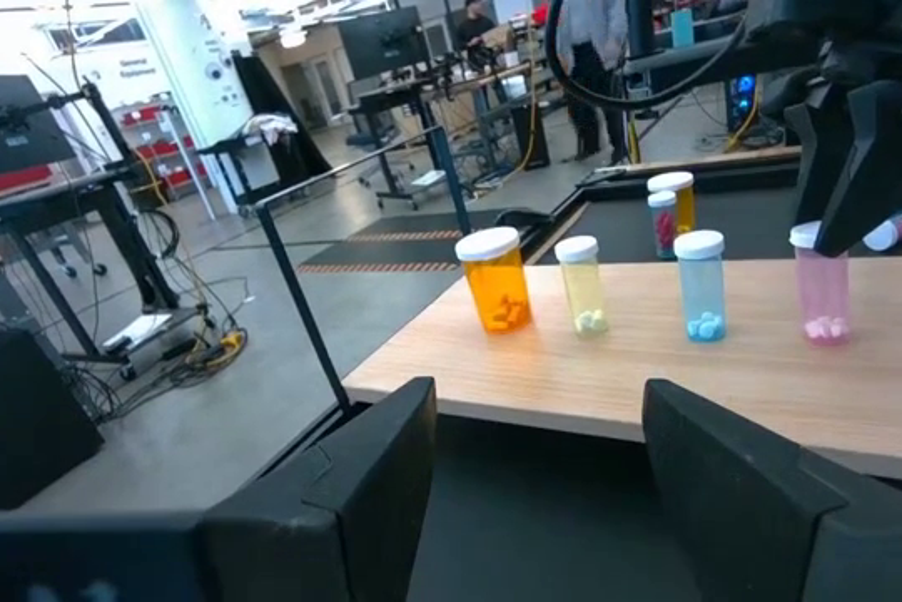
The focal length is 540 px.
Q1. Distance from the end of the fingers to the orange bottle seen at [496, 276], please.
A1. 27 cm

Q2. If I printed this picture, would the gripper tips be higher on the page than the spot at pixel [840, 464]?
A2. yes

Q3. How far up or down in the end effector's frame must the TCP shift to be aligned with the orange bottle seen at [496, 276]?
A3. down: 5 cm

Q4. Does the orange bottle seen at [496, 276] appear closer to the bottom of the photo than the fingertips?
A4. no

